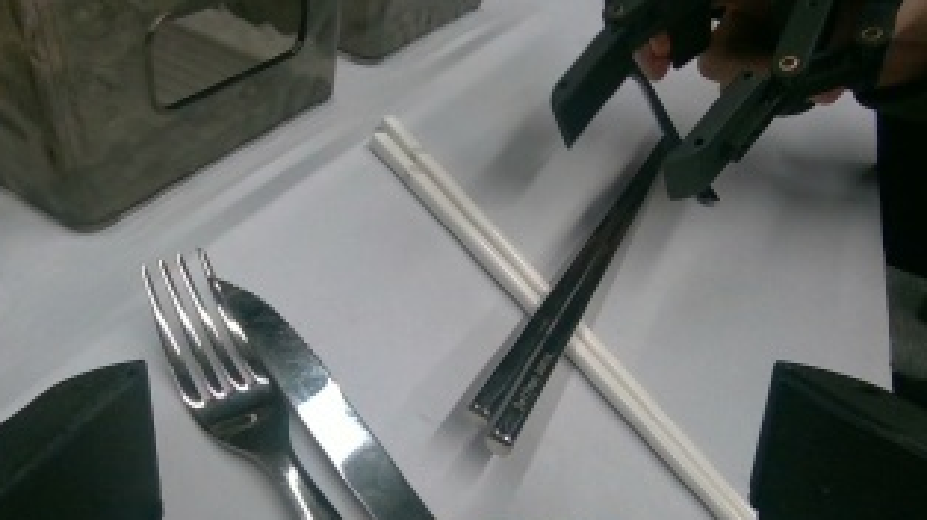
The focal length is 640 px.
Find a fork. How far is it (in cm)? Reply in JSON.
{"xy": [231, 397], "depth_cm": 17.3}
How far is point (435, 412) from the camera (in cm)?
18.7
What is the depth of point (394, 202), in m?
0.257
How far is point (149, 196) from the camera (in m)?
0.229
